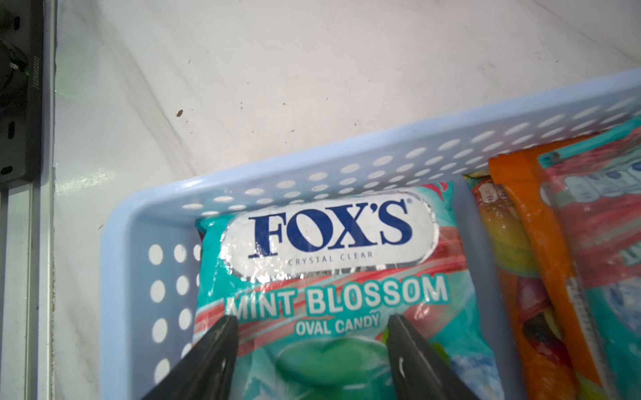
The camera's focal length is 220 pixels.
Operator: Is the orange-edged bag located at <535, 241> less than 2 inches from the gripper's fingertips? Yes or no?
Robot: No
